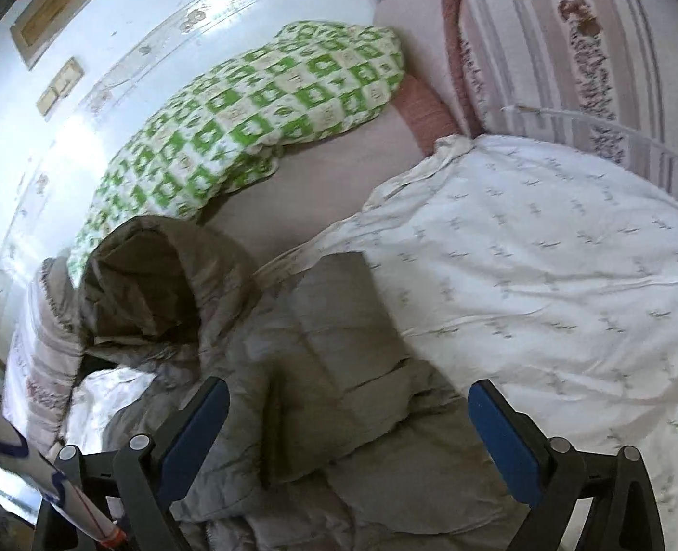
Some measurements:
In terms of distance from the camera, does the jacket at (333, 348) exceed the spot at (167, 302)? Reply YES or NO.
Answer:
NO
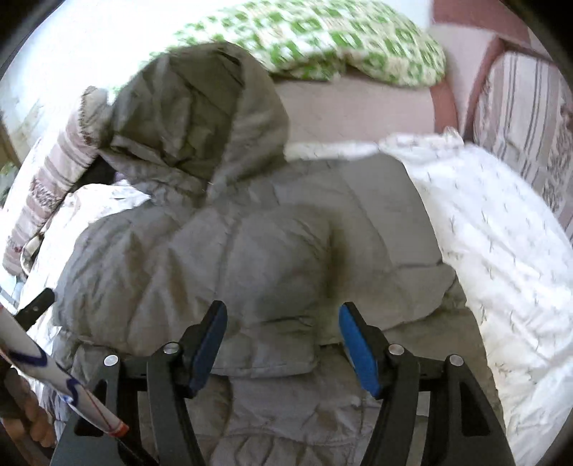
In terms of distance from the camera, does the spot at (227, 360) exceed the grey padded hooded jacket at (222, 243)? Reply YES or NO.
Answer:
NO
